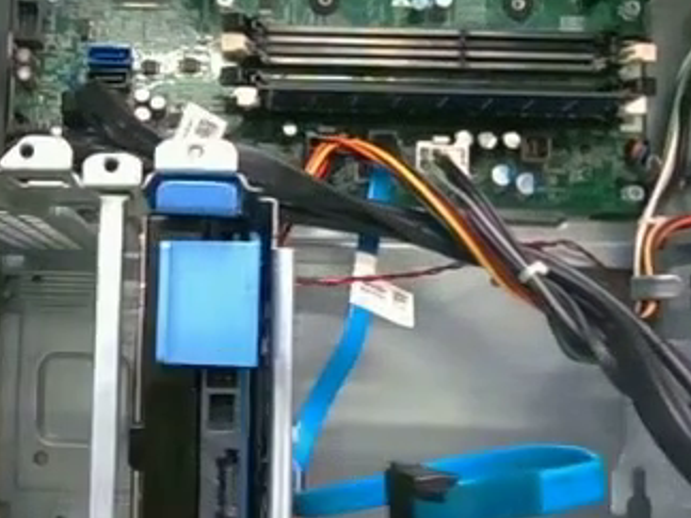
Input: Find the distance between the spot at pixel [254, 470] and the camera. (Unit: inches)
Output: 7.3 inches
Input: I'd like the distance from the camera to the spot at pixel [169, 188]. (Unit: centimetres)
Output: 17.2 centimetres
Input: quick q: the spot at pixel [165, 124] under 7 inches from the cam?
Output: no
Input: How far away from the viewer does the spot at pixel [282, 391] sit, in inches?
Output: 7.4 inches
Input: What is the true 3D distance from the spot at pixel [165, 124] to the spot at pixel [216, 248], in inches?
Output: 6.1 inches
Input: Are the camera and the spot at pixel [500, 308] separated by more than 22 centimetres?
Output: yes
